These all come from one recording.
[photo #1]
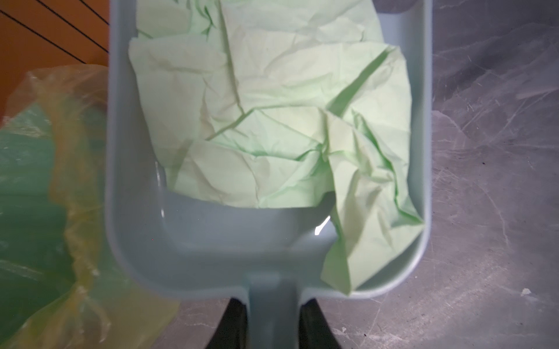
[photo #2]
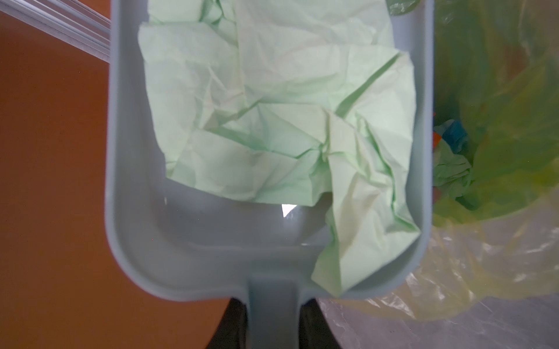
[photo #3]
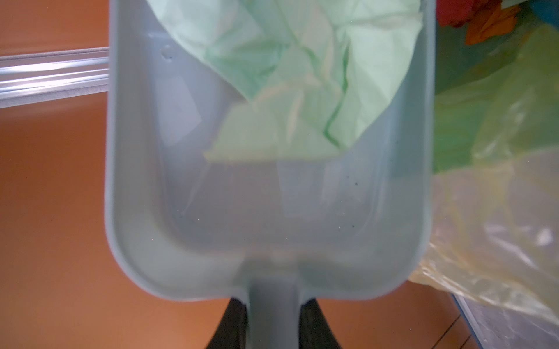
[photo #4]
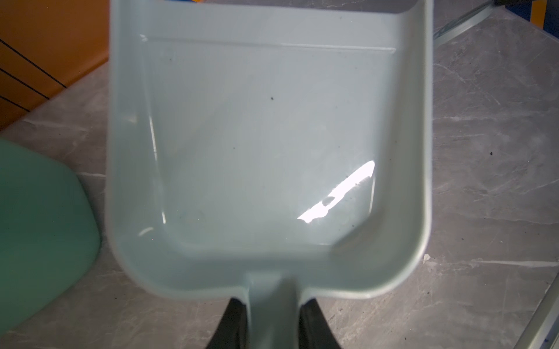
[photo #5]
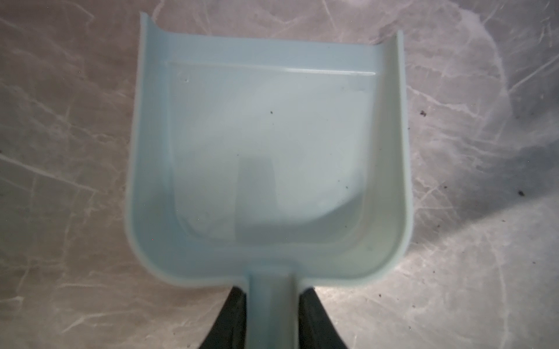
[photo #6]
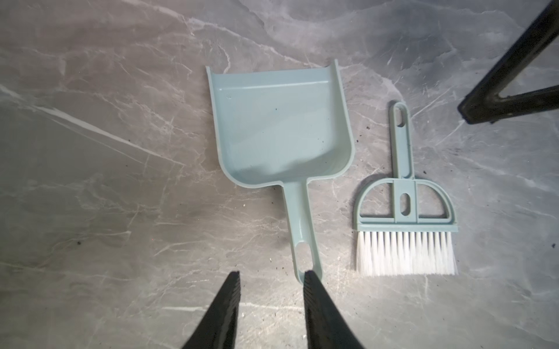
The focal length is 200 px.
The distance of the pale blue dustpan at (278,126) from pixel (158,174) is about 11.8 cm.
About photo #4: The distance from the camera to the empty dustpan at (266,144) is 9.5 cm.
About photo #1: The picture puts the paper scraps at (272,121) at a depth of 7.8 cm.
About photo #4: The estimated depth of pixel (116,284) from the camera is 26.0 cm.
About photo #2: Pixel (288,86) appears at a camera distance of 7.4 cm.
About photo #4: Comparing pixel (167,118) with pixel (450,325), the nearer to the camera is pixel (167,118).
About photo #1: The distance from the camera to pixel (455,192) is 30.7 cm.
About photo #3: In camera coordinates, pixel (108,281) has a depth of 27.4 cm.
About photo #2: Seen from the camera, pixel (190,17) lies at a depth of 7.4 cm.
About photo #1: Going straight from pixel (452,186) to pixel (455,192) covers 0.9 cm.
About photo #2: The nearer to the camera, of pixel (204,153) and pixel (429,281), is pixel (204,153).
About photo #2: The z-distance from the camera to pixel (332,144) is 7.4 cm.
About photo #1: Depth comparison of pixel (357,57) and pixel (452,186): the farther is pixel (452,186).
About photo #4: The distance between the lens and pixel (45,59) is 33.6 cm.
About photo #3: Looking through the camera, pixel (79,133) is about 30.6 cm away.
